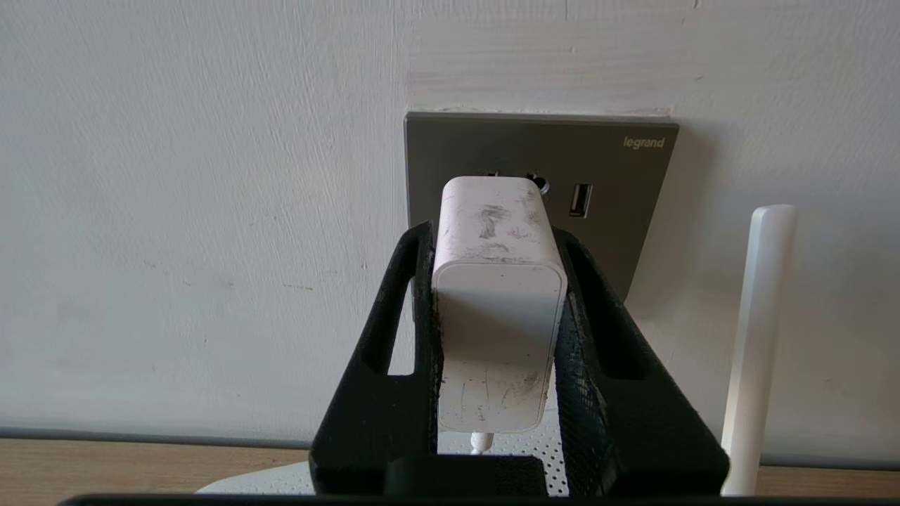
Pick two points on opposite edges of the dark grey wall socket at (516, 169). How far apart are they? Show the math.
Actual size ~ 9.1 cm
Edge pixels: (404, 134), (653, 212)
Size in pixels = sqrt((653 - 404)**2 + (212 - 134)**2) = 261 px
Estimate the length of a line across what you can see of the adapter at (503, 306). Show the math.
Actual size ~ 2.7 cm
Edge pixels: (436, 306), (562, 306)
Size in pixels = 562 - 436 = 126 px
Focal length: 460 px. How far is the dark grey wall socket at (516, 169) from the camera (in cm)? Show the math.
Depth = focal length * actual size / size in pixels = 460 * 9.1 / 261 = 16.0 cm
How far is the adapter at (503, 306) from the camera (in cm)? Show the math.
Depth = focal length * actual size / size in pixels = 460 * 2.7 / 126 = 9.9 cm
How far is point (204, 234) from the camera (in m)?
0.187
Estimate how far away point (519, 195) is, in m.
0.119
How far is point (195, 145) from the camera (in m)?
0.166
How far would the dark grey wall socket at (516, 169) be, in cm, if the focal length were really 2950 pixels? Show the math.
Depth = focal length * actual size / size in pixels = 2950 * 9.1 / 261 = 102.9 cm
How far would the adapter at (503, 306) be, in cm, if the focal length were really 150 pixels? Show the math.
Depth = focal length * actual size / size in pixels = 150 * 2.7 / 126 = 3.2 cm
